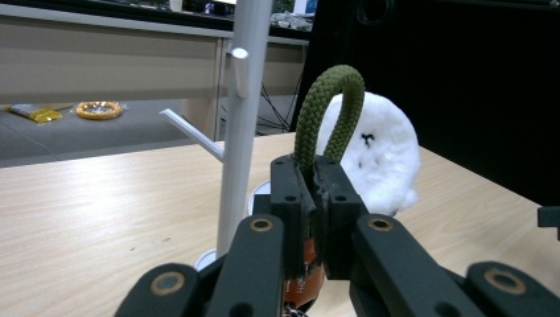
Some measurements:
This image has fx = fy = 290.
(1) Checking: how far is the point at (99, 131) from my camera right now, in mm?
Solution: Approximately 1724 mm.
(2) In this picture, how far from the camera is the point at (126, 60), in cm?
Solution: The point at (126, 60) sits about 131.6 cm away.
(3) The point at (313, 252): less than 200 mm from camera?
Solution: yes
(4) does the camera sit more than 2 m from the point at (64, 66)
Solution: no
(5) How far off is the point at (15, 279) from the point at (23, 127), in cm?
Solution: Around 185.9 cm.
